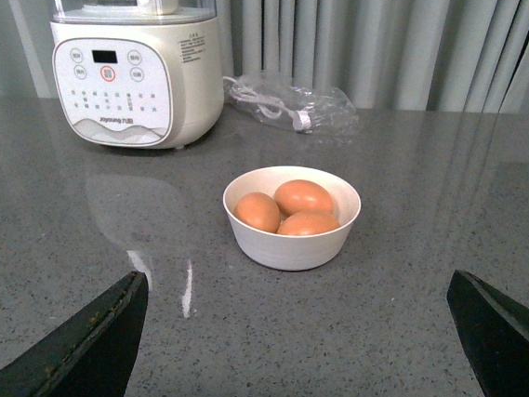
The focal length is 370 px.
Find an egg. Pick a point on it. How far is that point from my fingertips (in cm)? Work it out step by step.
Where the fingertips would meet: at (290, 282), depth ≈ 10.0 cm
Egg: at (257, 210), depth ≈ 31.4 cm
Ahead = object depth - fingertip depth = 31.4 - 10.0 = 21.4 cm
Right of the fingertips ≈ -1.1 cm
Down from the fingertips ≈ -1.3 cm
Total distance = √(ahead² + right² + down²) = √(21.4² + (-1.1)² + (-1.3)²) = 21.5 cm
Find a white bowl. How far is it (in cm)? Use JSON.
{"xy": [280, 252], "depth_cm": 29.1}
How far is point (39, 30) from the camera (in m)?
0.689
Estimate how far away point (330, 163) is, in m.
0.500
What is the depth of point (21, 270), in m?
0.311
